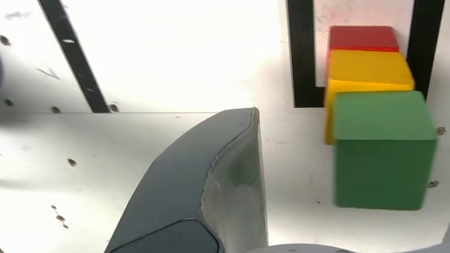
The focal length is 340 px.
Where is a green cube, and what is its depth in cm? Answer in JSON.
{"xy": [385, 133], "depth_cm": 13.6}
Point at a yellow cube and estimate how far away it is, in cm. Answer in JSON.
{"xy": [357, 71], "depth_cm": 17.1}
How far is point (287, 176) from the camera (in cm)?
31.5
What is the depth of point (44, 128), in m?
0.339
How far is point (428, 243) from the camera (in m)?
0.333
